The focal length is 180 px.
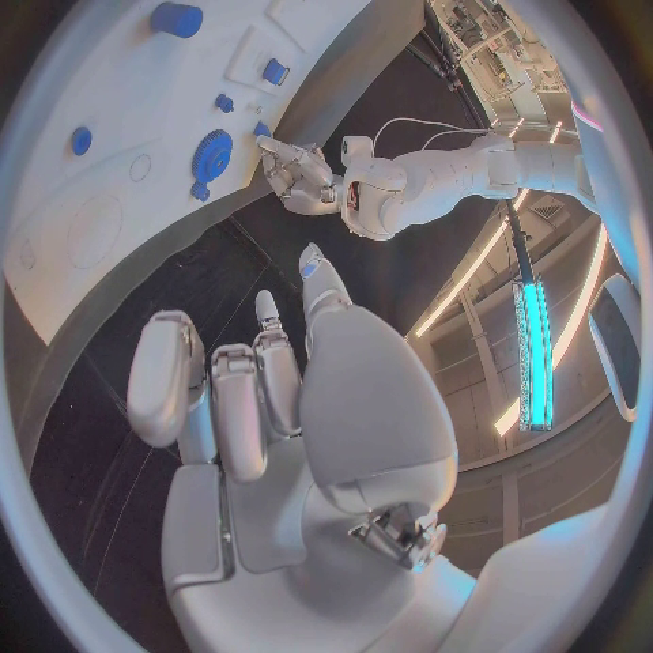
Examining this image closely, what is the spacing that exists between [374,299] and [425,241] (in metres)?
0.47

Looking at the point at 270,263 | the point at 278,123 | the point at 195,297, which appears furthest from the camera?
the point at 270,263

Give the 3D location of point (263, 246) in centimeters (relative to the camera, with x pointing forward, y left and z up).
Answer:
(89.3, 29.2, 33.0)

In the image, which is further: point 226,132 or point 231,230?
point 231,230

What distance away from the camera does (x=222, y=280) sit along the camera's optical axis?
0.81m

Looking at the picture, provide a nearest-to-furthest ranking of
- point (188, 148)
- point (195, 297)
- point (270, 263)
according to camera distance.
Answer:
point (188, 148)
point (195, 297)
point (270, 263)

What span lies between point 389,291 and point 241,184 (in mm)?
1081

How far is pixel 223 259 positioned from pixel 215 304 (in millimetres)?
184

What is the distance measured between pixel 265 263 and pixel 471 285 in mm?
3778

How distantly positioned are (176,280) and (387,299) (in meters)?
1.23

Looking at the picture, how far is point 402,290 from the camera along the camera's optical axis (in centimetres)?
119.4

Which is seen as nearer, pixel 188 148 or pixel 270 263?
pixel 188 148

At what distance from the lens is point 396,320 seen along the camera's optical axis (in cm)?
129.1

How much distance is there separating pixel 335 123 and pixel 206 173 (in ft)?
1.83

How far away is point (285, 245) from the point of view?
0.91 metres

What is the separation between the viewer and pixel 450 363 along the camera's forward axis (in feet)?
8.40

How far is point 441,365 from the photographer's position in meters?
2.73

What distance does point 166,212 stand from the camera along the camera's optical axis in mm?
172

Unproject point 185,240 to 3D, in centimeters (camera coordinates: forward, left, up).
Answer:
(26.0, 23.6, 12.2)

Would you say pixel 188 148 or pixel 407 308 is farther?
pixel 407 308

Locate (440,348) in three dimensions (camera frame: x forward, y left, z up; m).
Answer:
(2.879, -2.151, -0.321)

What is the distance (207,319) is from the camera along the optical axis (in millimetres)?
749

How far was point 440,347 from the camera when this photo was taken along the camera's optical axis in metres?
2.89
